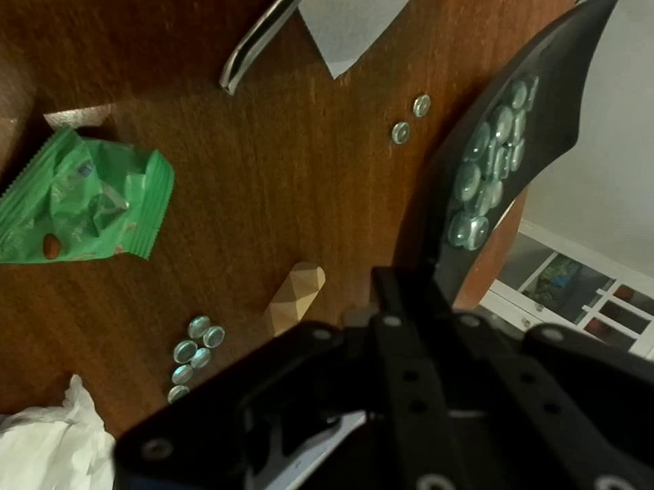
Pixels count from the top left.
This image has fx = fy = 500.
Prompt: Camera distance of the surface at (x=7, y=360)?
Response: 295 mm

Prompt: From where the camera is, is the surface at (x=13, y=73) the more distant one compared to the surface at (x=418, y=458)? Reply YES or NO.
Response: YES

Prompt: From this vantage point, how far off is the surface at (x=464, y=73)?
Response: 495 mm

